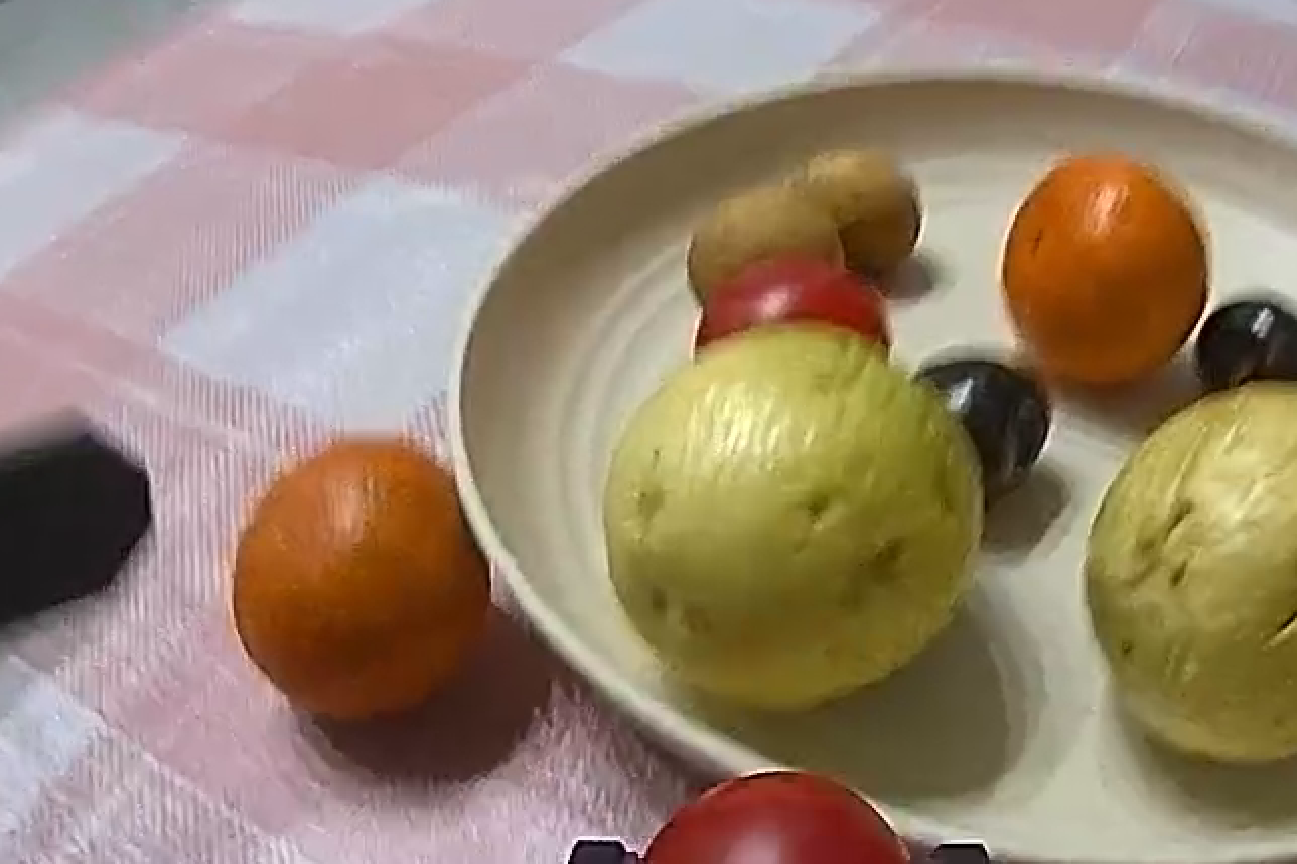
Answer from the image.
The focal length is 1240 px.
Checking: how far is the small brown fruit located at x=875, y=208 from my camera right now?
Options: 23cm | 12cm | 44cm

23cm

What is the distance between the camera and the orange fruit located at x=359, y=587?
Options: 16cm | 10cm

16cm

